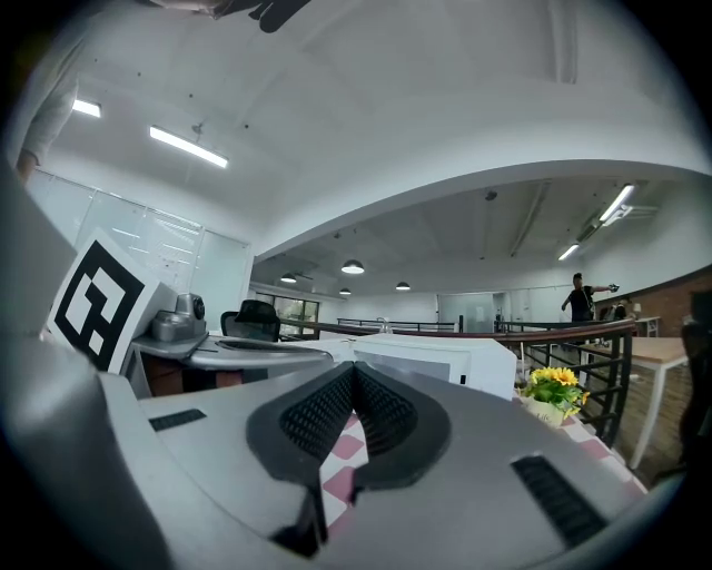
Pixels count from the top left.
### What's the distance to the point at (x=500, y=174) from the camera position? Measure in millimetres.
913 millimetres

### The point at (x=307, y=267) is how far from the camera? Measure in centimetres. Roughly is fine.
510 centimetres

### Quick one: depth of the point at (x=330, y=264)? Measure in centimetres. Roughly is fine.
523 centimetres

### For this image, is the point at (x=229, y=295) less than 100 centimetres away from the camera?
No

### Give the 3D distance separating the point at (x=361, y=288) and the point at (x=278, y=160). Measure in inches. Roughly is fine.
163 inches

